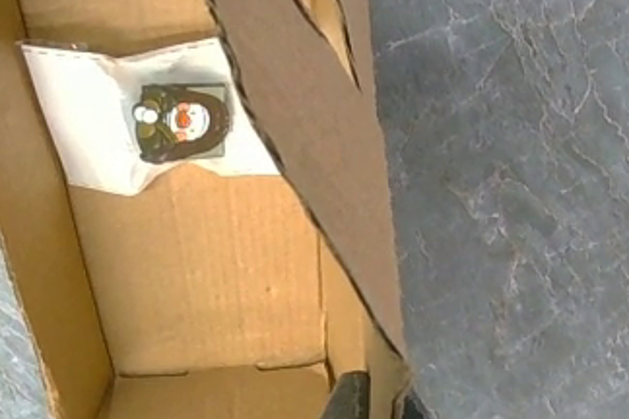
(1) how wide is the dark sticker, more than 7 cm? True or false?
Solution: false
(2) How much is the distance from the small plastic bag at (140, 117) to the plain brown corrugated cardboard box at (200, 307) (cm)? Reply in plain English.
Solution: As the crow flies, the small plastic bag at (140, 117) to the plain brown corrugated cardboard box at (200, 307) is 8.5 cm.
